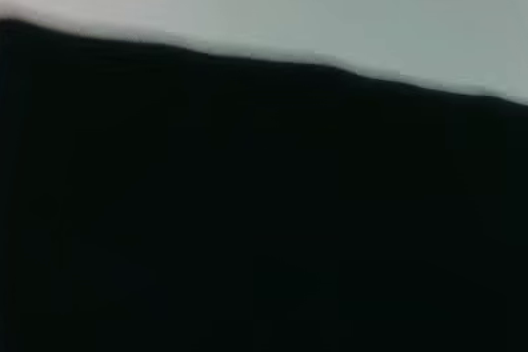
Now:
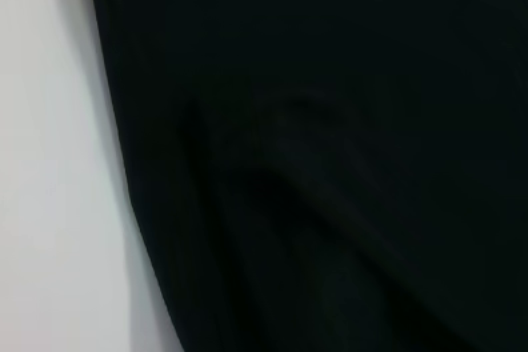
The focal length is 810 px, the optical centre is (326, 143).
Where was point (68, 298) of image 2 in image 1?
out of view
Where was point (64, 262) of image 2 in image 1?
out of view
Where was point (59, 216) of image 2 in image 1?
out of view
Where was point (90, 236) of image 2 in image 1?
out of view
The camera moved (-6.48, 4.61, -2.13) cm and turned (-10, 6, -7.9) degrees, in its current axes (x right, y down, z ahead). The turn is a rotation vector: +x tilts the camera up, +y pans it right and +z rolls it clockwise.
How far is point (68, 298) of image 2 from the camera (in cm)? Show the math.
Same point in image 1: out of view, so can't triangulate
Depth: about 21.4 cm
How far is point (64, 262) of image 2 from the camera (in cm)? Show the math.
Same point in image 1: out of view, so can't triangulate
Depth: about 21.9 cm
